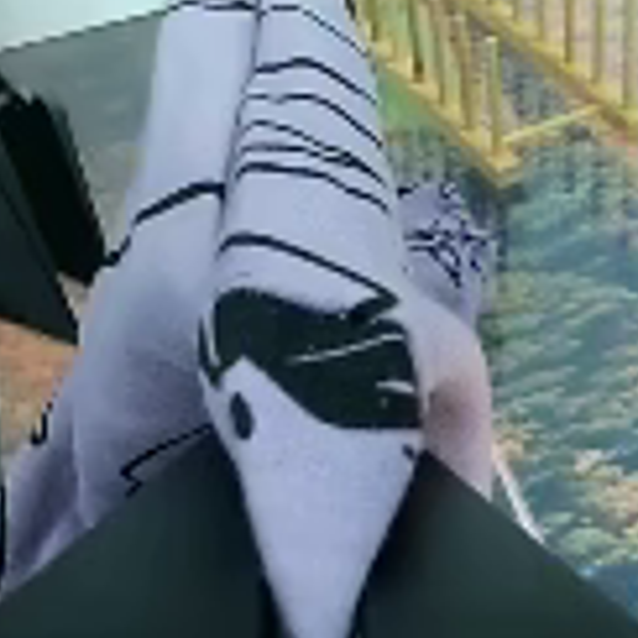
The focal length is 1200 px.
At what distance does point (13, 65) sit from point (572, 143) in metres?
0.53

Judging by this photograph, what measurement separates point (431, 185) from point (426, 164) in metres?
0.05

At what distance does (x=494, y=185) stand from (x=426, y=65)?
0.18 meters

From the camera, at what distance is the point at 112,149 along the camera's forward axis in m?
0.95

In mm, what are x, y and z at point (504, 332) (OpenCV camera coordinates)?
(110, 8, 713)

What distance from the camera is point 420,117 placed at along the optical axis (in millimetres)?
926

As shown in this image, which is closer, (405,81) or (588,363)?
(588,363)

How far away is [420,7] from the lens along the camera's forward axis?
1071mm

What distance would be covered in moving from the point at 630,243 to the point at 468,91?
237mm

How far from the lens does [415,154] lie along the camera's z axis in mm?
884

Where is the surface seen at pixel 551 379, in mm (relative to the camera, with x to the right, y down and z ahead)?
(130, 34, 675)

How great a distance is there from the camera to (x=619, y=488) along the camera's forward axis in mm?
604

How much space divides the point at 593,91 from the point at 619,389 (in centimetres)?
33.9

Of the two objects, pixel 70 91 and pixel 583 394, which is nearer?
pixel 583 394

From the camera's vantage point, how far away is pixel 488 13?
41.39 inches

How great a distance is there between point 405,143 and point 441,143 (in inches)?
1.08

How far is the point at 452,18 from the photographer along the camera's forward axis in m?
1.05

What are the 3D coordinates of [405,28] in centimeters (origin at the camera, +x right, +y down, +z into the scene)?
(7.5, -25.1, 103.2)

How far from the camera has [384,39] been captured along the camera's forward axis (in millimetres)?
1021

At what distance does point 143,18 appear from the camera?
1.15 m

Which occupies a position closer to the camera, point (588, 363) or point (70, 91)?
point (588, 363)
